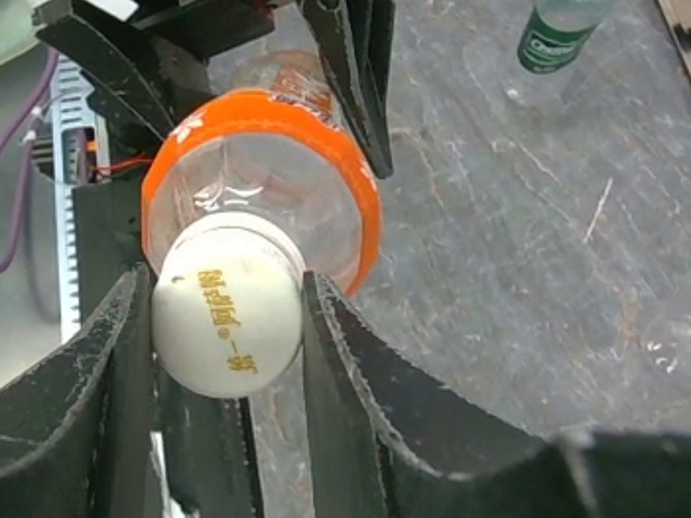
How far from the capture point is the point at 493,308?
2.079 feet

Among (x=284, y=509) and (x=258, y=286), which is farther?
(x=284, y=509)

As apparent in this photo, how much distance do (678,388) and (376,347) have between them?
582 mm

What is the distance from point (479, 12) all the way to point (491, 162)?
16.3cm

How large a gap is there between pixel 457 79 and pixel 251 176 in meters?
0.567

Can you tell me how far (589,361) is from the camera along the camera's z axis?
2.056ft

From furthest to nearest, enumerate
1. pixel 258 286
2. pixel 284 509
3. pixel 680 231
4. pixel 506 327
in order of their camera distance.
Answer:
pixel 680 231
pixel 506 327
pixel 284 509
pixel 258 286

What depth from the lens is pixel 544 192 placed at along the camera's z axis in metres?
0.676

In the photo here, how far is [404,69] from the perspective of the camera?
2.319ft

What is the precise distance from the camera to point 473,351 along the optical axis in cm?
61.9

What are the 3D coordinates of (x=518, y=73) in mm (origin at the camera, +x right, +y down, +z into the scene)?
(143, -155, 651)

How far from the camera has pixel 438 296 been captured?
63.2 centimetres

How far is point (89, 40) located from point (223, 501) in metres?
0.382

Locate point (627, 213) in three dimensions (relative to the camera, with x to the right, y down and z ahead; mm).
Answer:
(232, -40, 677)

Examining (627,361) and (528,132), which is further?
(528,132)

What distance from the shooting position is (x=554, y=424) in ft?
1.995

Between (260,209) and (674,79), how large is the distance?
2.175ft

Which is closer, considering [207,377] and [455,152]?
[207,377]

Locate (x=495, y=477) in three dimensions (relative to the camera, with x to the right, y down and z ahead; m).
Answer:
(0.008, 0.012, 0.045)

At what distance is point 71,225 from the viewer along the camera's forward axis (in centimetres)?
61.5

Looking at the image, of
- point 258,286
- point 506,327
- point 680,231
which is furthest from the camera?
point 680,231

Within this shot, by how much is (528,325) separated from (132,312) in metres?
0.541

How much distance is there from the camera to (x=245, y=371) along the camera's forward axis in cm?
14.6
